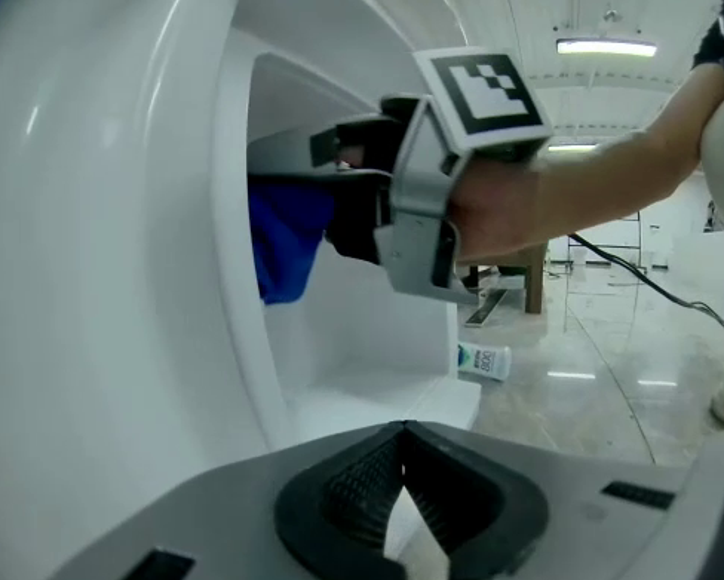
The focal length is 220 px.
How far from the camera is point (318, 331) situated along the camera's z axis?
0.333m

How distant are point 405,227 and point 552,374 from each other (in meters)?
0.452

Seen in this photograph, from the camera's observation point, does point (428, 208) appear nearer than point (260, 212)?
Yes

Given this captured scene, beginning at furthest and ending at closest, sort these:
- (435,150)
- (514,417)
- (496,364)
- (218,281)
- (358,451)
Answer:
(496,364), (514,417), (435,150), (218,281), (358,451)

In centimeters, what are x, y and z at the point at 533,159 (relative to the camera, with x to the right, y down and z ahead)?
(10.8, -9.0, 11.2)

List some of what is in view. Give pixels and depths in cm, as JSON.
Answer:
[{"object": "cloth", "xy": [284, 239], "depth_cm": 16.3}]

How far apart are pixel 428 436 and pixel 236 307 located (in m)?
0.088

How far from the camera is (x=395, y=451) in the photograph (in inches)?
2.74

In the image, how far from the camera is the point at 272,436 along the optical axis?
0.312 ft

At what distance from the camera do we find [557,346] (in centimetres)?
43.5

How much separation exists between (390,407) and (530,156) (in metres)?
0.286

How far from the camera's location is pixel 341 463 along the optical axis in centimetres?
5.1

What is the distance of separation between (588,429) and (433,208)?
366 millimetres

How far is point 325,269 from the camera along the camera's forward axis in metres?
0.343

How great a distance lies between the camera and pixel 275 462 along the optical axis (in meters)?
0.051

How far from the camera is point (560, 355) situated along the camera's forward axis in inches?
15.43

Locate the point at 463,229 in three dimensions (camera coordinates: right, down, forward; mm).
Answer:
(66, -41, 136)

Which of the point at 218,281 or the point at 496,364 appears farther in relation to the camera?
the point at 496,364
